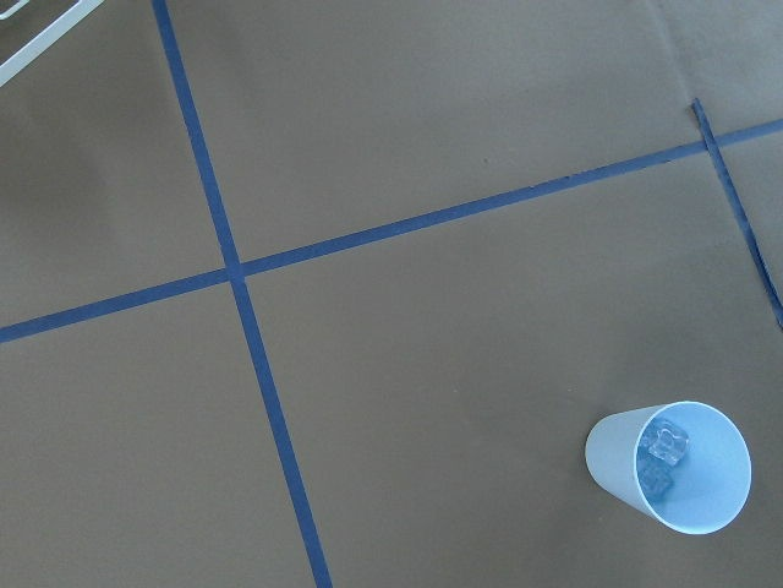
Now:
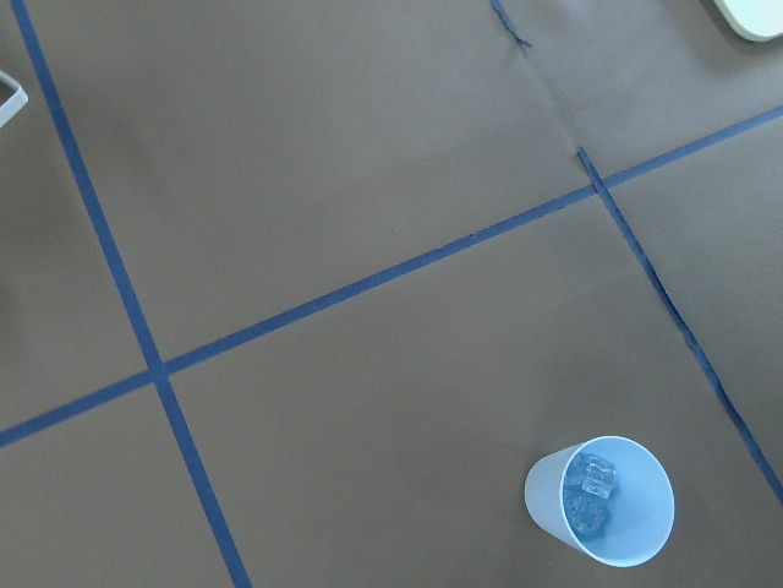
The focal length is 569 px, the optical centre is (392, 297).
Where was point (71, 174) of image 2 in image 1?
[166, 59]
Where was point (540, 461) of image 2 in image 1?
[606, 418]
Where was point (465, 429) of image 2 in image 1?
[533, 375]
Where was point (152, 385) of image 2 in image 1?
[228, 284]
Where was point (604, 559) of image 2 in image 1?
[671, 523]
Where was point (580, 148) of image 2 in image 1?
[695, 100]
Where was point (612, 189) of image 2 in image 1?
[724, 148]
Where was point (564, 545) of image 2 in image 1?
[621, 504]
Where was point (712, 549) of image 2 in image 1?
[769, 533]
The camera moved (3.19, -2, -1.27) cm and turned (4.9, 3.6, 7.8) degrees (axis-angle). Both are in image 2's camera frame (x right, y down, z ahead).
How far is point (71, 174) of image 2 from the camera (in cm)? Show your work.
Match in image 1: (166, 59)
Lens distortion: small
Corrected for the turn = (166, 59) rotated by (-4.9, -3.6, -7.8) degrees = (104, 143)
Shift in x = 104 − 71 = 33 px
Pixels from centre = 104 − 392 = -288 px
Depth = (focal length × move right − pixels from centre × move ahead) ÷ shift = (569 × 3.19 − (-288) × (-1.27)) ÷ 33 = (1815.11 − 365.76) ÷ 33 = 1449.35 ÷ 33 = 43.9 cm
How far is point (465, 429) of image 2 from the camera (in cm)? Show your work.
Match in image 1: (533, 375)
Lens distortion: small
Corrected for the turn = (533, 375) rotated by (-4.9, -3.6, -7.8) degrees = (510, 406)
Shift in x = 510 − 465 = 45 px
Pixels from centre = 510 − 392 = 118 px
Depth = (focal length × move right − pixels from centre × move ahead) ÷ shift = (569 × 3.19 − 118 × (-1.27)) ÷ 45 = (1815.11 − (-149.86)) ÷ 45 = 1964.97 ÷ 45 = 43.7 cm
